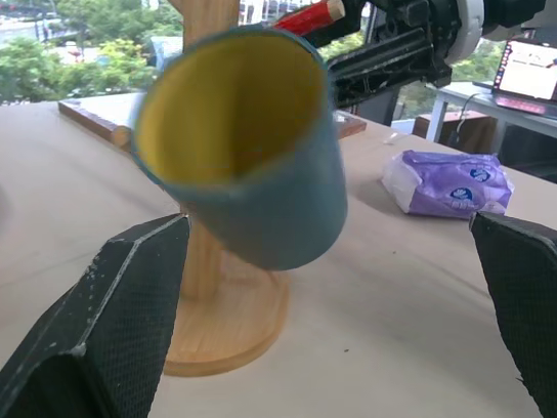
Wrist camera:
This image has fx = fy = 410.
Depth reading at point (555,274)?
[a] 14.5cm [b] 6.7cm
[b] 6.7cm

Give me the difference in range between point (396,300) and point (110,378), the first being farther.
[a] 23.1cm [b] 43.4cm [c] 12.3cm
[a] 23.1cm

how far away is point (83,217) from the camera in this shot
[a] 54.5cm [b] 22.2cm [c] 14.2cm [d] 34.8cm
[d] 34.8cm

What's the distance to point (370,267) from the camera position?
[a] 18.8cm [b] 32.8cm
[b] 32.8cm

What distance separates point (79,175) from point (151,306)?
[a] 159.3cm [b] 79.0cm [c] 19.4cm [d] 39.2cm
[d] 39.2cm

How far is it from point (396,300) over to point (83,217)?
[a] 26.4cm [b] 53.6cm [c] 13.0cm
[a] 26.4cm

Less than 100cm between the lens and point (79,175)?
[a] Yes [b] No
[a] Yes

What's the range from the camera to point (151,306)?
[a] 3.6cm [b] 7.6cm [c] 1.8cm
[b] 7.6cm

